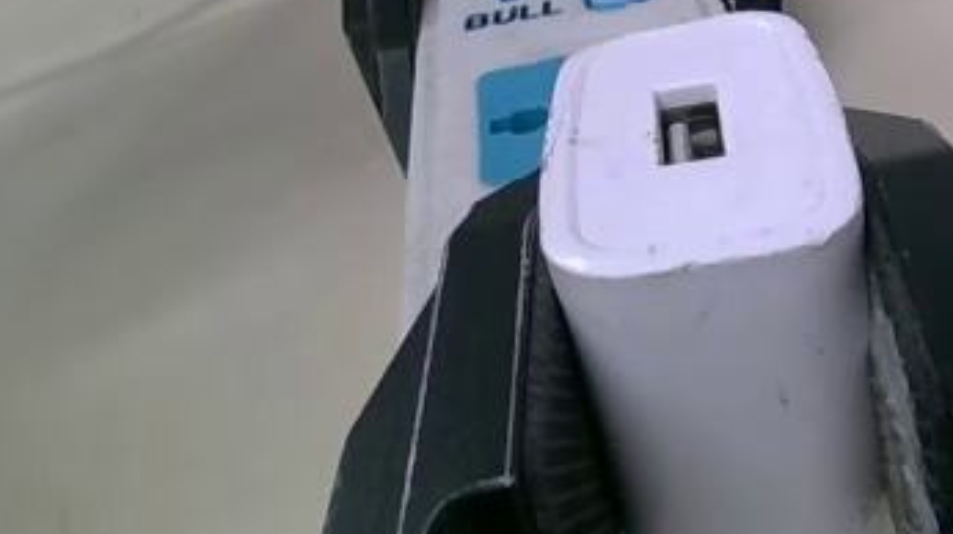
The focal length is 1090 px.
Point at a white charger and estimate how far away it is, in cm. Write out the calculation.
Location: (720, 301)
Edges: (589, 386), (871, 322)
Size in pixels = √((871 - 589)² + (386 - 322)²) = 289 px
True size ≈ 2.0 cm
Depth = focal length · true size / size in pixels = 1090 · 2.0 / 289 = 7.5 cm
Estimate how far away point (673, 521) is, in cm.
8.1
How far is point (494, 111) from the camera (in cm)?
17.6
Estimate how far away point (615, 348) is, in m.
0.07
